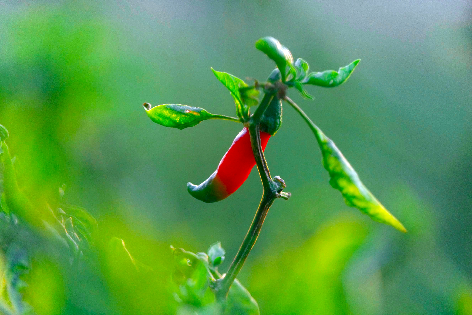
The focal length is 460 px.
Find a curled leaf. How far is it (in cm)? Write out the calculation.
Position in the image: (348, 178)
Opposite edges: (286, 98), (404, 232)
Apparent span = √((404 − 286)² + (232 − 98)²) = 179 px
Actual span ≈ 5.4 cm
Distance from the camera = focal length × actual span / apparent span = 460 × 5.4 / 179 = 13.9 cm
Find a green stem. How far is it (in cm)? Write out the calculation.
Position in the image: (263, 203)
Opposite edges: (223, 298), (272, 94)
Apparent span = √((272 − 223)² + (298 − 94)²) = 210 px
Actual span ≈ 7.3 cm
Distance from the camera = focal length × actual span / apparent span = 460 × 7.3 / 210 = 16.0 cm
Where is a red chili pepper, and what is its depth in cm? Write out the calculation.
Position in the image: (229, 170)
Opposite edges: (202, 200), (263, 132)
Apparent span = √((263 − 202)² + (200 − 132)²) = 91 px
Actual span ≈ 3.6 cm
Distance from the camera = focal length × actual span / apparent span = 460 × 3.6 / 91 = 18.2 cm
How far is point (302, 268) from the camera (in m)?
0.10
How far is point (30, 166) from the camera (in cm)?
11.4
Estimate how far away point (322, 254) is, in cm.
10.1
